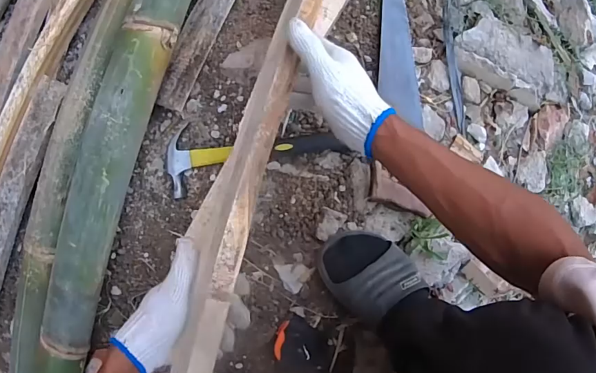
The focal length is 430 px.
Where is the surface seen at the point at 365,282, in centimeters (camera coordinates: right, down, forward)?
(8.5, 12.2, 52.8)

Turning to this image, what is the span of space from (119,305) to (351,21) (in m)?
0.523

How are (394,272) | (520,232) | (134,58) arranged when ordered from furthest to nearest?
(394,272) > (134,58) > (520,232)

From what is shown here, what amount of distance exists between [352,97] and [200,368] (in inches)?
11.75

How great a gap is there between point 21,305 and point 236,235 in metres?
0.354

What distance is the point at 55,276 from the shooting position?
452 millimetres

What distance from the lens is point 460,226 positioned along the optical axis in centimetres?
38.3

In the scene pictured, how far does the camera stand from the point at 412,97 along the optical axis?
0.572 meters

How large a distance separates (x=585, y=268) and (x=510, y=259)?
0.095 metres

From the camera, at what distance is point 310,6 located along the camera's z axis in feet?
1.444

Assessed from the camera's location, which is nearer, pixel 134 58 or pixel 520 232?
pixel 520 232

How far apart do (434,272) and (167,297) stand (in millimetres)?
381

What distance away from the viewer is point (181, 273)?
40.7 centimetres

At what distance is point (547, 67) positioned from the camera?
0.573 m

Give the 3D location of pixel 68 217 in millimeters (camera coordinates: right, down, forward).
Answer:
(-270, 37, 450)

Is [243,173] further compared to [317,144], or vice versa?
[317,144]

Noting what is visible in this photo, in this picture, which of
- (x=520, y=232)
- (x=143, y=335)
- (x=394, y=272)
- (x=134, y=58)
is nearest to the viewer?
(x=520, y=232)

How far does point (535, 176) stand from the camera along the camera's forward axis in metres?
0.588

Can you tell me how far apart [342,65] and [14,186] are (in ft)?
1.521

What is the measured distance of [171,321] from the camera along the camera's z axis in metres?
0.392

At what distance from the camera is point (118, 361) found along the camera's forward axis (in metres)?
0.352

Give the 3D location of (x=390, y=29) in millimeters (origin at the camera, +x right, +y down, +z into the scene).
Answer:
(132, -224, 570)
